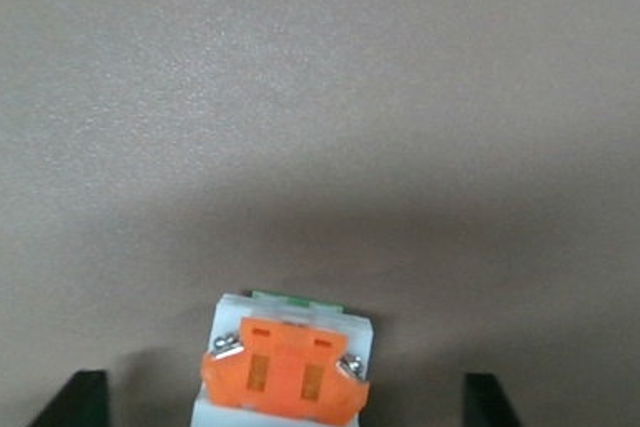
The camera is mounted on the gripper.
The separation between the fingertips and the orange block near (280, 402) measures 2.2 centimeters.
